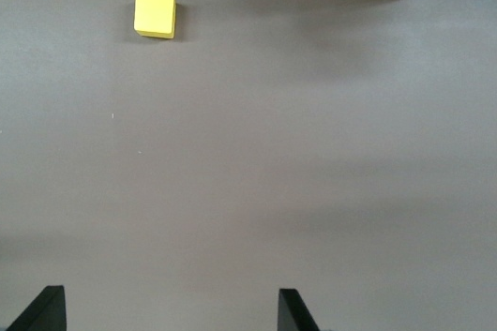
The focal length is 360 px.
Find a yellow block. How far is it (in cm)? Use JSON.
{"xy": [154, 7], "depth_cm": 47.2}
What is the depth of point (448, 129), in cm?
55.3
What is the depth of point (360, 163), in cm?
56.4
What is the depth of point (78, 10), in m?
0.516
